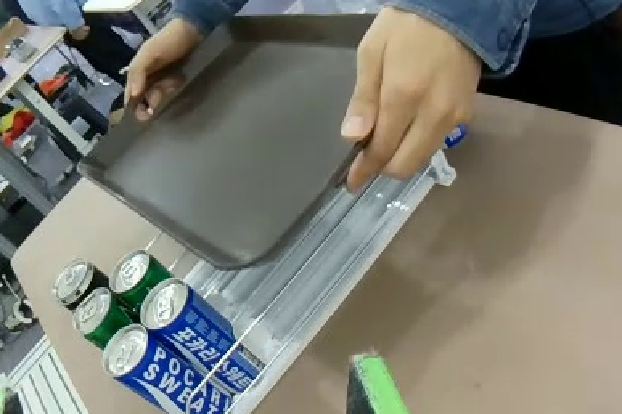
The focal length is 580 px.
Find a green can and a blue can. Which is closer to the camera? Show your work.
Green can: at (139, 270), depth ≈ 56.0 cm
Blue can: at (139, 361), depth ≈ 47.9 cm
Compare the depths: 47.9 < 56.0
Closer: blue can
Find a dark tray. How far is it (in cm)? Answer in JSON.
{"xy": [232, 169], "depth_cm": 54.9}
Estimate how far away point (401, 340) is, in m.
0.510
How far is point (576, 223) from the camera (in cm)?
47.1
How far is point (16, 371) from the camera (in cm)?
111.7
